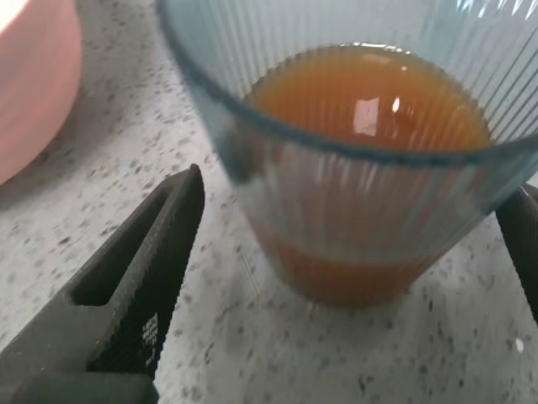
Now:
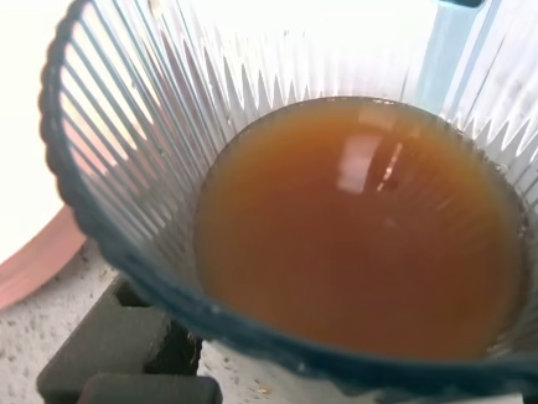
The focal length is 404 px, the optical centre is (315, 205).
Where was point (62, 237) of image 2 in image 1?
[16, 89]
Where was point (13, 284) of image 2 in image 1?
out of view
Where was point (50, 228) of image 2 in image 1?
out of view
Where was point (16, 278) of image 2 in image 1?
out of view
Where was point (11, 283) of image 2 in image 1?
out of view
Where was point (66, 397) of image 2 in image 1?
on the gripper
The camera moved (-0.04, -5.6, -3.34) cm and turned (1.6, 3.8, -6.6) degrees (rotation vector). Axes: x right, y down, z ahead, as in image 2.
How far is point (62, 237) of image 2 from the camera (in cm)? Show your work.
Same point in image 1: (16, 89)
Lens distortion: small
Without the rotation = (16, 89) rotated by (-1.6, -3.8, 6.6) degrees = (-9, 59)
Disparity in y = 59 - 237 = -178 px
Pixels from centre = 59 - 205 = -146 px
Depth = (focal length * move down - pixels from centre * move ahead) / disparity = (404 * (-5.6) - (-146) * (-3.34)) / (-178) = (-2262.4 - 487.64) / (-178) = -2750.04 / (-178) = 15.4 cm
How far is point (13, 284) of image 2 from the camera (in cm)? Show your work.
Same point in image 1: out of view, so can't triangulate
Depth by eye ~ 14.4 cm
